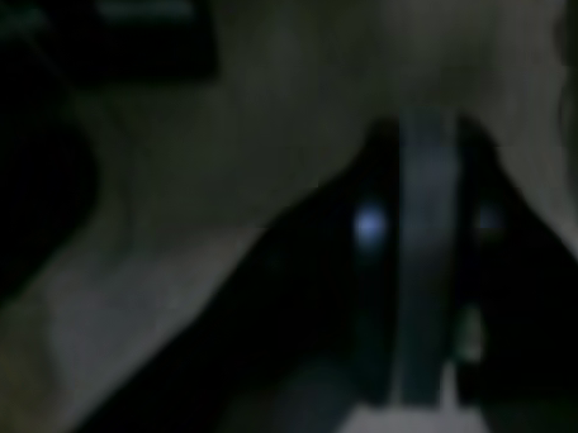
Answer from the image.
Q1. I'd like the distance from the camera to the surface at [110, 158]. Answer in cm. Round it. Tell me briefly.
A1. From where the picture was taken, the surface at [110, 158] is about 80cm away.

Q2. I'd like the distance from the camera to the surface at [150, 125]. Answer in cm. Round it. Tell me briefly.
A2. From where the picture was taken, the surface at [150, 125] is about 77cm away.

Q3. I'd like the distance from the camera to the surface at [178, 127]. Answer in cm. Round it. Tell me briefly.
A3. From where the picture was taken, the surface at [178, 127] is about 76cm away.

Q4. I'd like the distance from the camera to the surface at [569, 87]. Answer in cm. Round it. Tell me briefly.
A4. From where the picture was taken, the surface at [569, 87] is about 65cm away.

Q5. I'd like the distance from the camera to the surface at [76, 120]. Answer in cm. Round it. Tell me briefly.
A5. From where the picture was taken, the surface at [76, 120] is about 78cm away.

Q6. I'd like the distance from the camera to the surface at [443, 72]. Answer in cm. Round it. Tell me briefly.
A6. From where the picture was taken, the surface at [443, 72] is about 67cm away.

